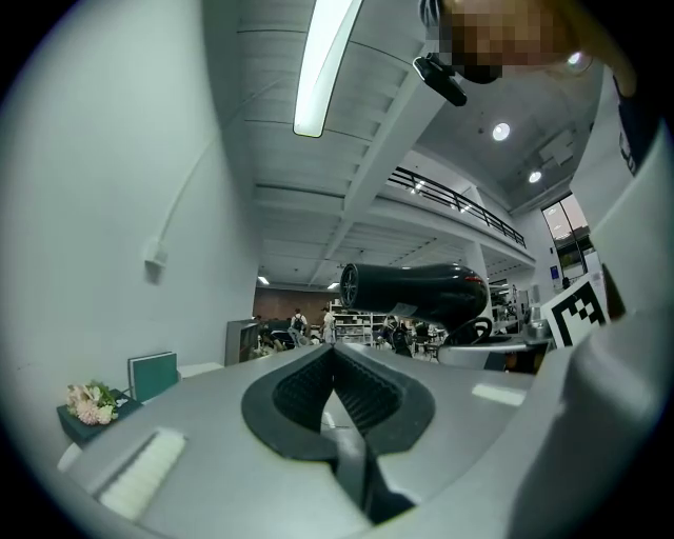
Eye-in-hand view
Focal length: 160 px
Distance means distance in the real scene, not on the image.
Can you measure the spot at column 305, row 262 to the spot at column 237, row 145? Answer in a sentence.
I'd say 2.90 m.
What distance separates the spot at column 265, row 136 from the spot at column 270, row 150? Tell me briefly.
Roughly 0.15 m.
Which lies at a shorter distance from the camera: the spot at column 237, row 145 or the spot at column 270, row 150? Tell me briefly.
The spot at column 237, row 145.
I'd like to know how much farther the spot at column 305, row 262 is than the spot at column 236, row 253 from where the camera is. Tell me briefly.
2.29 m, approximately.
For this image, determine the depth of the spot at column 324, row 266. Answer in a sentence.
It's about 3.76 m away.
